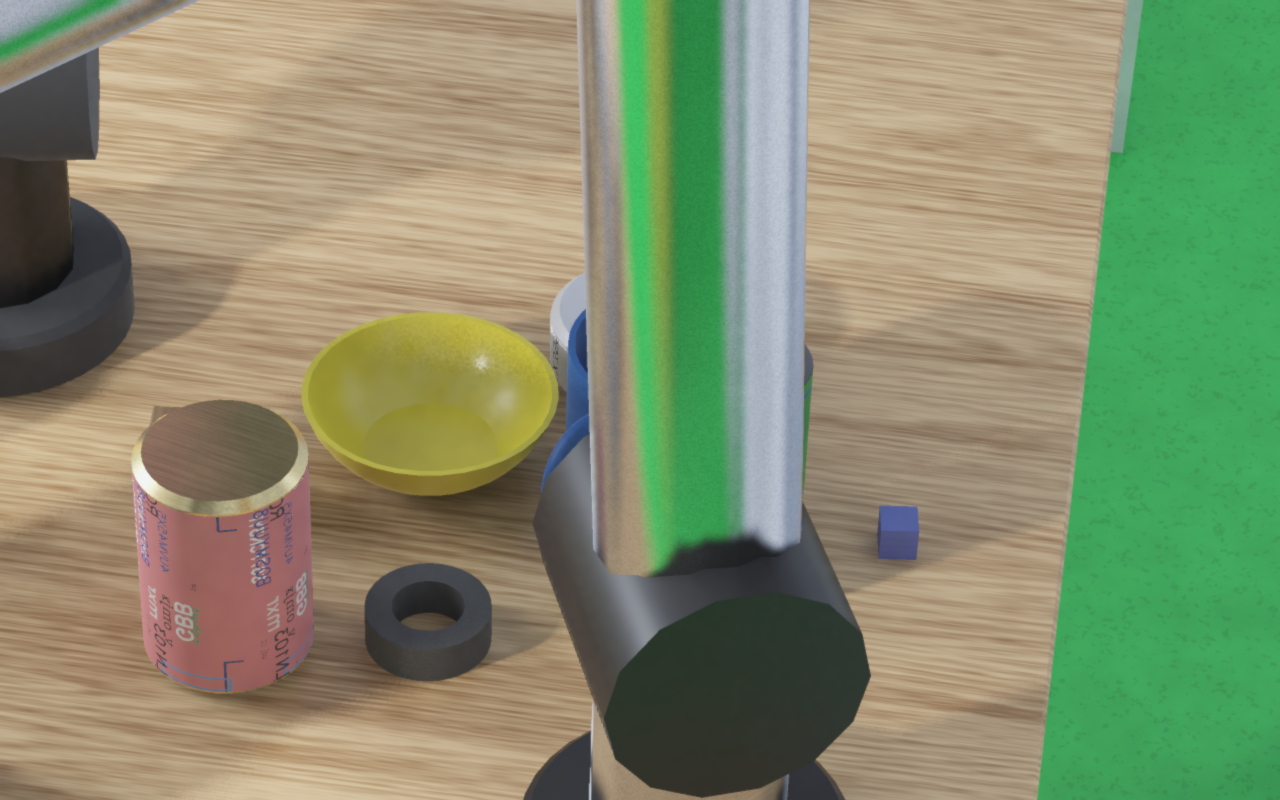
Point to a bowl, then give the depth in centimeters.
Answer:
(429,401), 183.7 centimeters

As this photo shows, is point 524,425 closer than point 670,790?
No

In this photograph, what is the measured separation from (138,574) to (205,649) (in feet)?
0.302

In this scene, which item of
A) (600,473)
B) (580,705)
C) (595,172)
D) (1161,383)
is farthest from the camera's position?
(1161,383)

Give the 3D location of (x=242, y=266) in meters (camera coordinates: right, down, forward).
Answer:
(-0.195, -0.065, 1.920)

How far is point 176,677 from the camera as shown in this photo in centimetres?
168.4

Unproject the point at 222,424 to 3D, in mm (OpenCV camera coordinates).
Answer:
(-176, 10, 1656)

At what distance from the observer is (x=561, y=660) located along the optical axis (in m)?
1.710

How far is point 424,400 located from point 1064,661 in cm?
112.8

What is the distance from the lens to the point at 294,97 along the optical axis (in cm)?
203.1

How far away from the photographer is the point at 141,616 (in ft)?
5.656

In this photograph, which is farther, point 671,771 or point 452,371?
point 452,371

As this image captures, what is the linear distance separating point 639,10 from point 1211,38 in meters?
2.277

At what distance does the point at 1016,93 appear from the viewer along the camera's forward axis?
2054mm

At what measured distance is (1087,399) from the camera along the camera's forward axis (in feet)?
10.183

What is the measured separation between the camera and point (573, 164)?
6.539 feet

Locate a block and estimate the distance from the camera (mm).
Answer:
(898,532), 1758 mm

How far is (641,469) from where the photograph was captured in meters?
1.422

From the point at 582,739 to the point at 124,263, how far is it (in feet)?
1.266
